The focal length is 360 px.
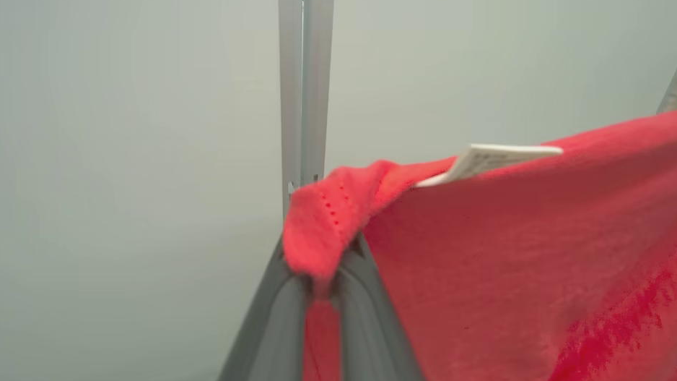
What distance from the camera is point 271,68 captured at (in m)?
0.448

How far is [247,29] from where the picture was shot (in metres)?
0.407

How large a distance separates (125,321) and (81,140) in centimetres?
32.6

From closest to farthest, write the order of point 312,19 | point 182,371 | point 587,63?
point 312,19 < point 182,371 < point 587,63

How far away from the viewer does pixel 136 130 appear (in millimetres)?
408

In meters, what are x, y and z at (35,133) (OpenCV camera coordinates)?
(-0.336, -0.063, 0.356)

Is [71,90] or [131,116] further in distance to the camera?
[131,116]

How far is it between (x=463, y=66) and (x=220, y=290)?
57.1 centimetres

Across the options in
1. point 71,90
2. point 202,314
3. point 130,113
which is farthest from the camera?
point 202,314

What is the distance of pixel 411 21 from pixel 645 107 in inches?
32.49

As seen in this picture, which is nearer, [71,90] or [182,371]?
[71,90]

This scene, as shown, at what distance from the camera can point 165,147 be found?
43.6cm

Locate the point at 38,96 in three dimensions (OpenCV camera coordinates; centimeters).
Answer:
(-31.8, -10.0, 34.0)

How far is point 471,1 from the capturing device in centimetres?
54.4

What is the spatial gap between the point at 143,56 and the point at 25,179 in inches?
7.99

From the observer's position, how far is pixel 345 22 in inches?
18.46

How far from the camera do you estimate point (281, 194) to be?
56.4 cm

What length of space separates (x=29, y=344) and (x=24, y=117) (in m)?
0.374

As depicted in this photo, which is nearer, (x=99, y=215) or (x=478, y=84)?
(x=99, y=215)

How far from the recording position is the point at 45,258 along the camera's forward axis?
0.436 m

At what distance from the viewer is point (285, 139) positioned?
51.7 cm

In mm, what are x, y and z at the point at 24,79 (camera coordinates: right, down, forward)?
(-322, -114, 326)

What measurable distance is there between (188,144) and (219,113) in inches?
2.31
